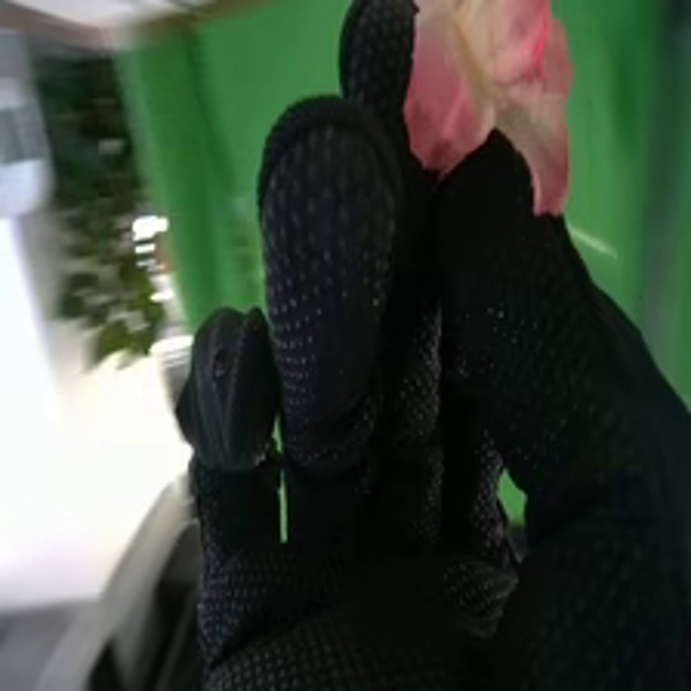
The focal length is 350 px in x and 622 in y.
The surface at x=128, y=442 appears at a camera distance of 2.86 m.
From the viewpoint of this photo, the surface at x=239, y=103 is 1.16 m away.
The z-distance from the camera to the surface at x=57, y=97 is 2.26 m.
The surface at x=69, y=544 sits 2.48 m from the camera.
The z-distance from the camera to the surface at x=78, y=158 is 2.34 m.
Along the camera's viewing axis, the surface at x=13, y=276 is 2.14 m out.
